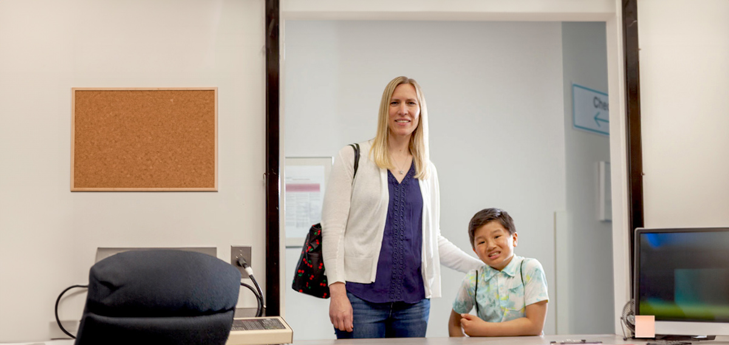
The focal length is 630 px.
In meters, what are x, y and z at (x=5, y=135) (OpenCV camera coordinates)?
(-1.29, -0.13, 2.29)

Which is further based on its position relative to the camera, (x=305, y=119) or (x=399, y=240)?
(x=305, y=119)

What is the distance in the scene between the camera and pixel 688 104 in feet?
8.14

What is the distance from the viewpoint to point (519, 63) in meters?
3.78

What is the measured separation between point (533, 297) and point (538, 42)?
209 cm

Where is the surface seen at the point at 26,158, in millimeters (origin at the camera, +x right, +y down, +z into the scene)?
(-1219, -49, 2289)

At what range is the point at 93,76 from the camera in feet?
7.66

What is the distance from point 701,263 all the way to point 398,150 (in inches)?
42.9

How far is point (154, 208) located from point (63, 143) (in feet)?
1.31

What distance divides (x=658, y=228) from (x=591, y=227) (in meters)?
1.71

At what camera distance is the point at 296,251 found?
3.55m

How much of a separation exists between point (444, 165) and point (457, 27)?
82 cm

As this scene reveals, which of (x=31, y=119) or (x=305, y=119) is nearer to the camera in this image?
(x=31, y=119)

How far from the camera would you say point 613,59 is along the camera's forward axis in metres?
2.51

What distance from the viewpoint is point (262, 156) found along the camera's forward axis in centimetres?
236

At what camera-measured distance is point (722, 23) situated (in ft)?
8.19

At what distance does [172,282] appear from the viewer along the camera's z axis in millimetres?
917

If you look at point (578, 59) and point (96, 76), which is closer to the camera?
point (96, 76)

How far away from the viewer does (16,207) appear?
89.7 inches

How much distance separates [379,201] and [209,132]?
2.31ft

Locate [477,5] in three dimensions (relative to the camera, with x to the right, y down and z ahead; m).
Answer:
(0.44, -0.65, 2.46)
